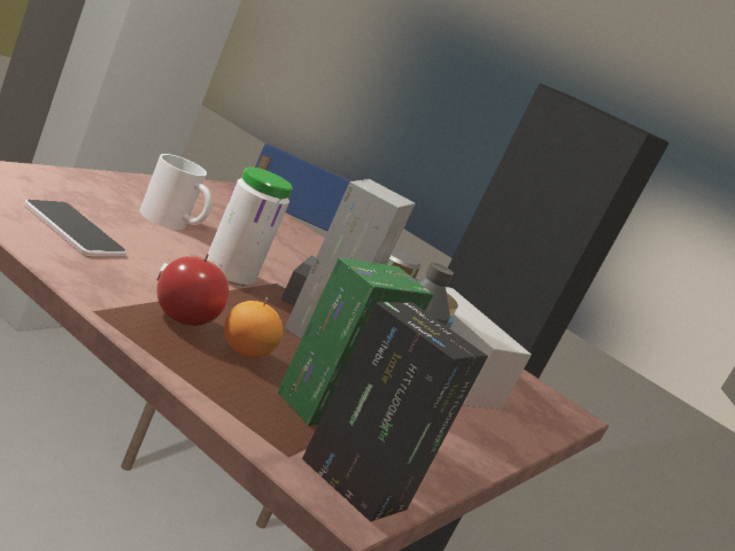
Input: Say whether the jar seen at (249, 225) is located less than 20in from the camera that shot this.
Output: nope
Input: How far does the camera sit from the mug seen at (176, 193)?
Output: That's 50.6in.
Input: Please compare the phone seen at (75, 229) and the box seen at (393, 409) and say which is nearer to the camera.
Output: The box is in front.
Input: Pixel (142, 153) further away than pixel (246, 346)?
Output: yep
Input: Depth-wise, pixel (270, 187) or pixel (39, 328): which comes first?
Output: pixel (270, 187)
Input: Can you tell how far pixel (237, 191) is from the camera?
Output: Maybe 46.6in.
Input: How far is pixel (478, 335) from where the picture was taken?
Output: Depth: 46.1in.
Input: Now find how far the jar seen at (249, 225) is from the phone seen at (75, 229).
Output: 8.6in or so.
